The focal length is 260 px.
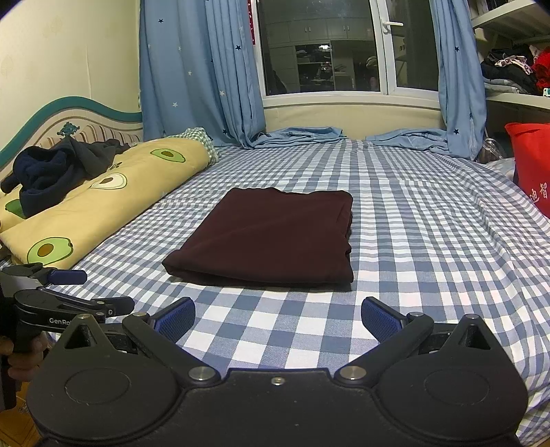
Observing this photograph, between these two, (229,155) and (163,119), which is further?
(163,119)

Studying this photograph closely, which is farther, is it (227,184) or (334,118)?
(334,118)

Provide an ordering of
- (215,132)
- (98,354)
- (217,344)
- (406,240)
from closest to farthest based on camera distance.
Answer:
(98,354) < (217,344) < (406,240) < (215,132)

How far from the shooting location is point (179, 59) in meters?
1.355

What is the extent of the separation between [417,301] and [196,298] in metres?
0.313

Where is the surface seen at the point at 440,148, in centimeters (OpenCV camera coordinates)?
(85.8, -46.6, 109.0)

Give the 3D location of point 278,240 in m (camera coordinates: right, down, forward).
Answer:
(0.004, 0.005, 0.411)

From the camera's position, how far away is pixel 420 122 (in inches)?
51.52

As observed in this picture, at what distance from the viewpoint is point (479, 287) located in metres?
0.293

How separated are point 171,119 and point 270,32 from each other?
94.1 cm

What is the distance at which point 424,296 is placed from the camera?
306mm

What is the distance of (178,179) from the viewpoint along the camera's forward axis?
907 mm

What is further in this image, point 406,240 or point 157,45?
point 157,45

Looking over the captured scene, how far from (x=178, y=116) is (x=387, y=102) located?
4.569 ft

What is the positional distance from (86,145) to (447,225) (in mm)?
1175

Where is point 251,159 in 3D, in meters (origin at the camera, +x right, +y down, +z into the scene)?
(-0.120, -0.373, 1.194)

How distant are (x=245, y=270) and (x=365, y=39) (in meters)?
1.729

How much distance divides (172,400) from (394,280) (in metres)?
0.359

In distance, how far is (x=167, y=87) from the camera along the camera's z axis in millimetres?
1461

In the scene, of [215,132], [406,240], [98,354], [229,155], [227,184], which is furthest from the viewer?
[215,132]

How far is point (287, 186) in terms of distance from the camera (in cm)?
76.0

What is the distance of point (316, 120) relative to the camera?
1502 mm

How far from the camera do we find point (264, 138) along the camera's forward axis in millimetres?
1478
